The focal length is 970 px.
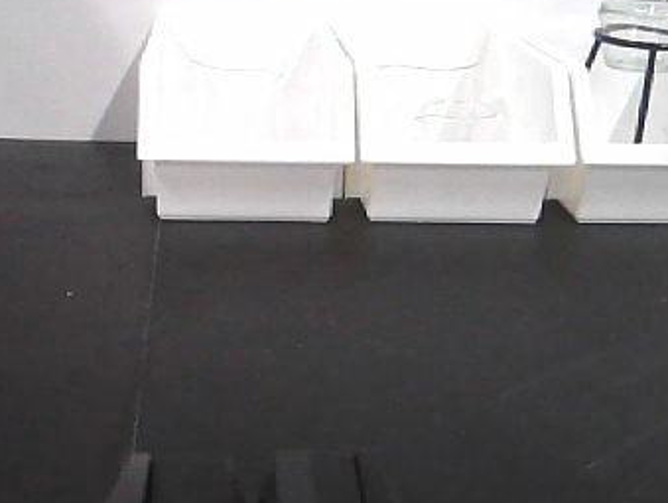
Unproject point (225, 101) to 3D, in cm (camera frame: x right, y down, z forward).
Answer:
(-9.7, -13.4, 86.8)

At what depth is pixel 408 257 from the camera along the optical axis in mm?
665

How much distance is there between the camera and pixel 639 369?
540 millimetres

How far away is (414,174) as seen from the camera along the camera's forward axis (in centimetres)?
70.8

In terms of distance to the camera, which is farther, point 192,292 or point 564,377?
point 192,292

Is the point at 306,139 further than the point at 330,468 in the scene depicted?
Yes

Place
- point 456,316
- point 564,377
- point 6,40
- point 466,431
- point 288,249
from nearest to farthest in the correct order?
point 466,431, point 564,377, point 456,316, point 288,249, point 6,40

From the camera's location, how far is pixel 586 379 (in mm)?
526

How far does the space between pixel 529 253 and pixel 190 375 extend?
0.29 metres

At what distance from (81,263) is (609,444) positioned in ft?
1.12

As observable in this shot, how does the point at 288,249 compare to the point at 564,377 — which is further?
the point at 288,249

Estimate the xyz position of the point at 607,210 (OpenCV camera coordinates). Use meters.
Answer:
(0.201, -0.030, 0.745)

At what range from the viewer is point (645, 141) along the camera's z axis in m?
0.78

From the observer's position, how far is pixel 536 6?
0.89m

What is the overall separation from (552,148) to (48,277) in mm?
359

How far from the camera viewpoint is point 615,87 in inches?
30.67

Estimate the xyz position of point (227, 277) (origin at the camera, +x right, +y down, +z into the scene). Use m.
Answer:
(-0.068, 0.016, 0.618)

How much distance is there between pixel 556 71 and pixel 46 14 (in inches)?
16.85

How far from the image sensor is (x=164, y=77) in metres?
0.69

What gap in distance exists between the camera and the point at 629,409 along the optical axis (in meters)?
0.50

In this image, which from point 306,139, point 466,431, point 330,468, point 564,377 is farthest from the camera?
point 306,139

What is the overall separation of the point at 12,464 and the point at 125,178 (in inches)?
15.62

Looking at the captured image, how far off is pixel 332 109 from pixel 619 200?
224mm
